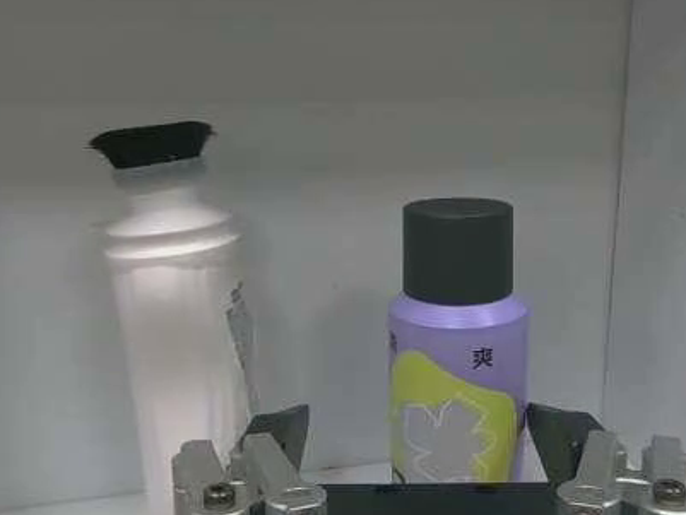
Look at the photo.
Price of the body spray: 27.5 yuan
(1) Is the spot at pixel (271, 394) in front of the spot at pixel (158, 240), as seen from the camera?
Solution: No.
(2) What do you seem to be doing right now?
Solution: Grasping a purple bottle
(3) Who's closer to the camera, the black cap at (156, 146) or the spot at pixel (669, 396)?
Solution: The black cap at (156, 146).
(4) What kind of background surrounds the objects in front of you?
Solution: Plain pale walls
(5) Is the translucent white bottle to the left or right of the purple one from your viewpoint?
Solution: Left
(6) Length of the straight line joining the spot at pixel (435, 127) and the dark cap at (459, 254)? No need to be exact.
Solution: Approx. 9 cm.
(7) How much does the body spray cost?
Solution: The body spray costs 27.5 yuan.
